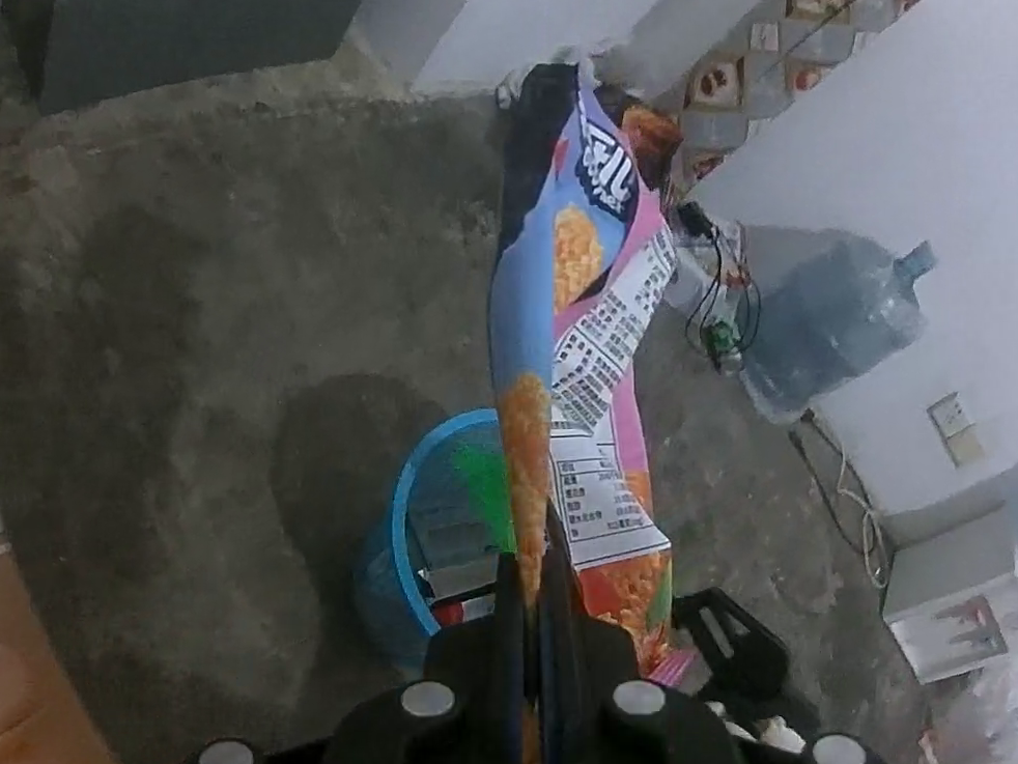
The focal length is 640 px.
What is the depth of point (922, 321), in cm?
106.7
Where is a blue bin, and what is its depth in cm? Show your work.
Location: (434, 527)
Edges: (389, 509), (479, 556)
Apparent span = sqrt((479 - 389)^2 + (556 - 509)^2) = 102 px
Physical span ≈ 7.9 cm
Depth = focal length * physical span / apparent span = 640 * 7.9 / 102 = 49.6 cm
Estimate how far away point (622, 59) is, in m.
1.325
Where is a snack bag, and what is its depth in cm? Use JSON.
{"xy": [578, 330], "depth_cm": 15.2}
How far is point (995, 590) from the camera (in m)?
1.033
